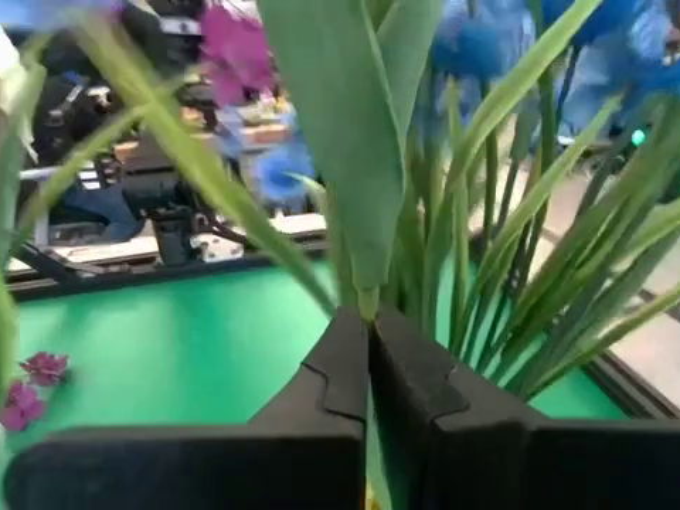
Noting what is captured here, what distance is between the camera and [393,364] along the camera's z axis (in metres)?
0.08

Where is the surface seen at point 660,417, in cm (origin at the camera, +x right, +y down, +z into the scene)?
(20.5, 10.4, 30.5)

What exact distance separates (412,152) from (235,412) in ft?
0.97

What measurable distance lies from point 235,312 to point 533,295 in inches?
15.68

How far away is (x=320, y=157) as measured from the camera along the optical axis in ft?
0.30

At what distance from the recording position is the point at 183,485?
34 mm

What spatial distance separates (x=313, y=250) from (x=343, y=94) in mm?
527

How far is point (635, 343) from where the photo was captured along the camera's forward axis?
1.66 metres

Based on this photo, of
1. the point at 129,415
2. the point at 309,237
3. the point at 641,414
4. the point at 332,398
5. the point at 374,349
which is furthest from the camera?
the point at 309,237

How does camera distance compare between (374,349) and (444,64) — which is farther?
(444,64)

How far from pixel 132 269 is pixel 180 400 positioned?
0.891ft

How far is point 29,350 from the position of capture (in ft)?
1.51

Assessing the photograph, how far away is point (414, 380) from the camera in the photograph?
7.0 centimetres

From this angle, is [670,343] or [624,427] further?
[670,343]

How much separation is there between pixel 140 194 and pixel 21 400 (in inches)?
9.92

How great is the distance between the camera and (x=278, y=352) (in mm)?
424

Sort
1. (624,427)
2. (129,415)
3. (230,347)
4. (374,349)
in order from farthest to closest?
(230,347) > (129,415) > (374,349) > (624,427)

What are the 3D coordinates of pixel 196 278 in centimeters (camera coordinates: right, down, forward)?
(-18.7, 3.0, 58.2)

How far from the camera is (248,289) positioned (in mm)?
542

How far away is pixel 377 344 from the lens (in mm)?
86

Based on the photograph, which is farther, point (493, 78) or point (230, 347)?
point (230, 347)

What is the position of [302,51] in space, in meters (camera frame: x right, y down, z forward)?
(-0.007, -0.037, 0.083)

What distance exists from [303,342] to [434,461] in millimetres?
382
